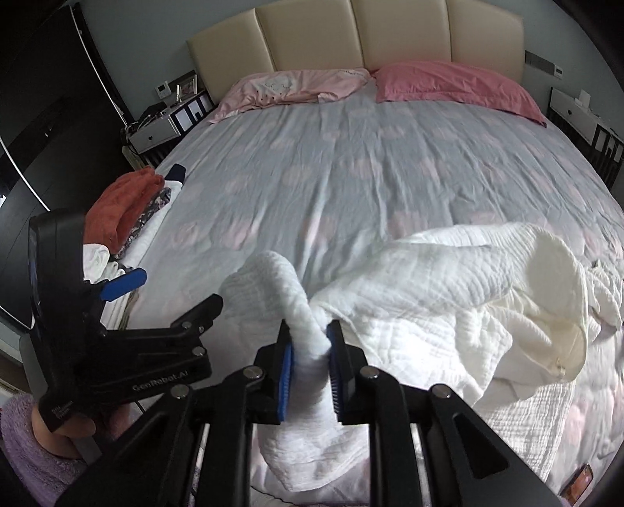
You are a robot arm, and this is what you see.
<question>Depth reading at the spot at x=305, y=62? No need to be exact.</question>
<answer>0.92 m</answer>
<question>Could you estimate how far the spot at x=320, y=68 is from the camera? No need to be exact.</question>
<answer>0.93 m</answer>
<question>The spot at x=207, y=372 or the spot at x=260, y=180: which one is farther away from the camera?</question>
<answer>the spot at x=260, y=180</answer>
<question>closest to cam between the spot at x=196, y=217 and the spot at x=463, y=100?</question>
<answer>the spot at x=196, y=217</answer>
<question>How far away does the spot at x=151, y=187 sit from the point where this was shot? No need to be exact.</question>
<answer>0.50 m</answer>
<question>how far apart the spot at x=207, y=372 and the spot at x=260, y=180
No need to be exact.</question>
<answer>0.48 m</answer>
